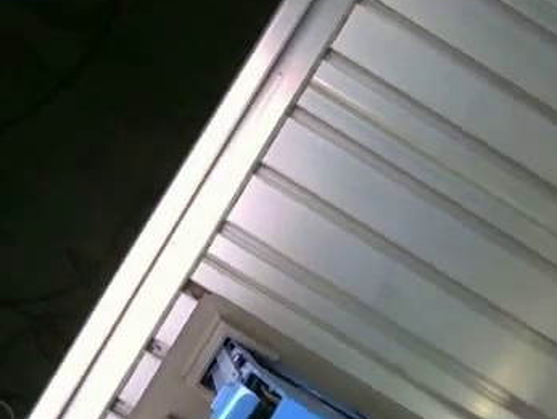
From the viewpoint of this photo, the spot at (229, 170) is 37.3 centimeters away.
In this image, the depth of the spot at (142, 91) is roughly 120.0 centimeters.
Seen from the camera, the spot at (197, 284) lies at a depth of 36.7 centimeters.
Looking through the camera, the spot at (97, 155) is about 117.9 centimeters away.
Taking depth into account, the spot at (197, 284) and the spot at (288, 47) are 15.0 centimeters apart.
